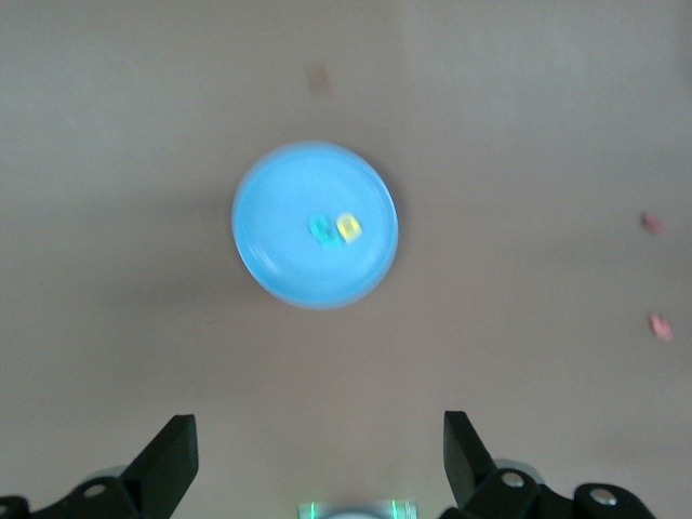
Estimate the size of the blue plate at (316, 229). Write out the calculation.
Actual size ≈ 20.4 cm
Edge pixels: (315, 142), (315, 307)
Size in pixels = 307 − 142 = 165 px
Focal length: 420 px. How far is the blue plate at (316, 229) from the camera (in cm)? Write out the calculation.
Distance = focal length × actual size / size in pixels = 420 × 20.4 / 165 = 51.9 cm
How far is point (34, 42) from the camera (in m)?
0.464
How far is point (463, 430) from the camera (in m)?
0.131
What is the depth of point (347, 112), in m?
0.484
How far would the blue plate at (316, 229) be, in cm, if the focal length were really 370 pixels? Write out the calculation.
Distance = focal length × actual size / size in pixels = 370 × 20.4 / 165 = 45.7 cm
